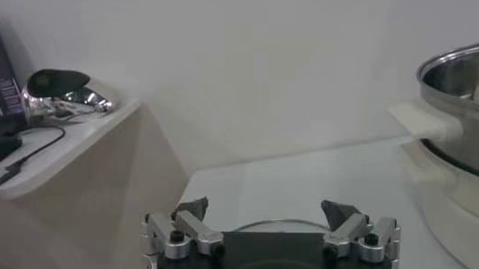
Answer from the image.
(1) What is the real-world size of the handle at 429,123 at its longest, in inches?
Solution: Maybe 3.0 inches.
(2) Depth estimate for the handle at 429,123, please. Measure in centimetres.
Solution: The depth is 29.7 centimetres.
